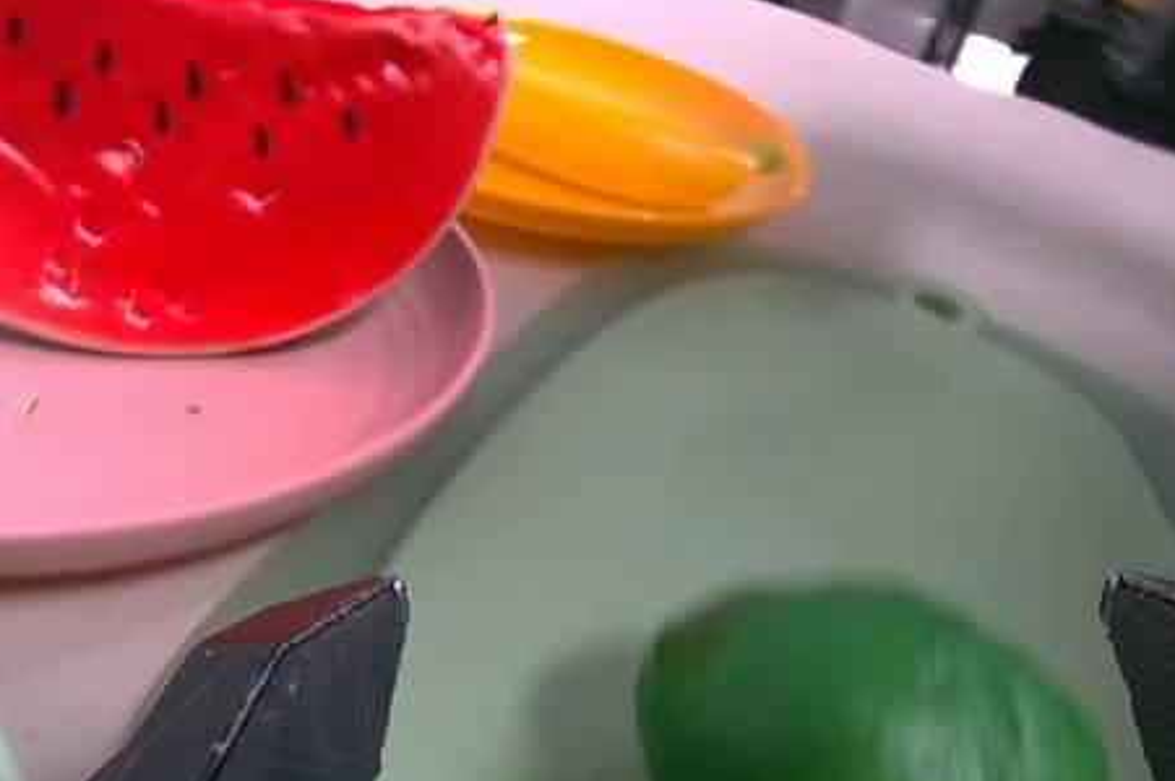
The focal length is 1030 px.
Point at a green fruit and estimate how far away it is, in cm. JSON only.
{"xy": [868, 771], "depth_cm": 13.7}
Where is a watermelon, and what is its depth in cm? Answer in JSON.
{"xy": [123, 160], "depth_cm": 22.1}
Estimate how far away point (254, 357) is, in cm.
24.7
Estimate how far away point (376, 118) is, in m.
0.235
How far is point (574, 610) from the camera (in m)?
0.207
